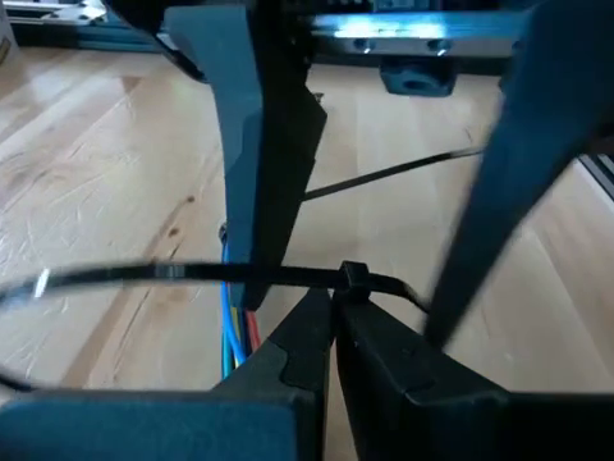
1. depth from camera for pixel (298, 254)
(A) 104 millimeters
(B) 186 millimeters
B
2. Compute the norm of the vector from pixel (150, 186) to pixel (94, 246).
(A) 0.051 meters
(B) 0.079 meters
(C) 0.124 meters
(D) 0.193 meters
A
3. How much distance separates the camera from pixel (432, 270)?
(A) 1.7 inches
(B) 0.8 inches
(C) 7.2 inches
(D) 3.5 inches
C
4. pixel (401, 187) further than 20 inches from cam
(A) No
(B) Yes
A
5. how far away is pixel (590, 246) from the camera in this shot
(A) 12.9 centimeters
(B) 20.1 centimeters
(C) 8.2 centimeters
B
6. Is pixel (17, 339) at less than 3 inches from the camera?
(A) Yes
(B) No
B
